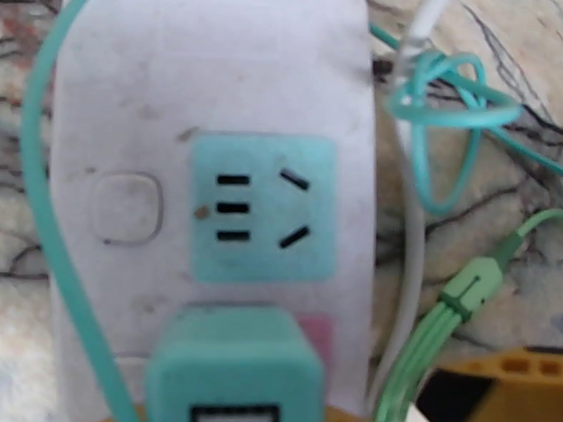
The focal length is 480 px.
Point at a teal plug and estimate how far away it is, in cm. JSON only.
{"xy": [235, 384], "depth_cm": 6.2}
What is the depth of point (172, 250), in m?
0.11
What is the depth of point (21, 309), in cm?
12.8
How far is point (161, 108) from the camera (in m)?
0.11
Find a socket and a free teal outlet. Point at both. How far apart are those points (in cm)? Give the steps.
Socket: at (216, 54), depth ~ 10.8 cm
Free teal outlet: at (264, 208), depth ~ 10.9 cm
Difference in the image plane ~ 3.7 cm
Depth difference = 10.9 - 10.8 = 0.1 cm
Distance = sqrt(difference in the image plane**2 + depth difference**2) = sqrt(3.7**2 + 0.1**2) = 3.7 cm
